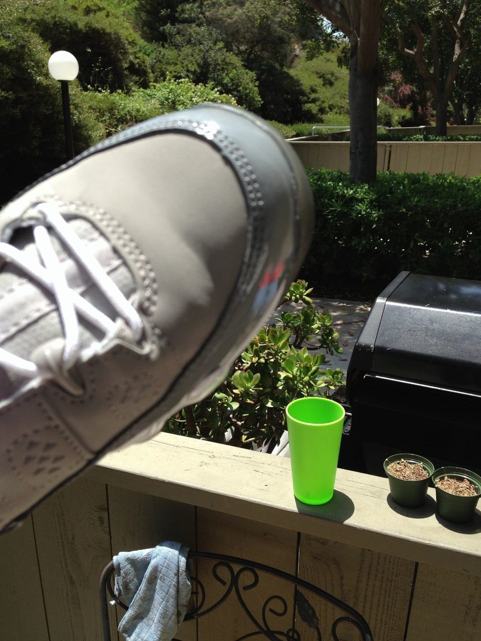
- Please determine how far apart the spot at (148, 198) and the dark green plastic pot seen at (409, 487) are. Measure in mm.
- Approximately 674 millimeters.
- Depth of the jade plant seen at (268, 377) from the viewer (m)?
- About 1.737 meters.
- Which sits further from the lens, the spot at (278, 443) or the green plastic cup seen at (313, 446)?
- The spot at (278, 443) is further away.
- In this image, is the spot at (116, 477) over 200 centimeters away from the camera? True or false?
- false
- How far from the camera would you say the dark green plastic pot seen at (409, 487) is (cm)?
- 123.9 centimeters, roughly.
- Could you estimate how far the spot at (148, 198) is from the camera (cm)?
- About 78.7 centimeters.
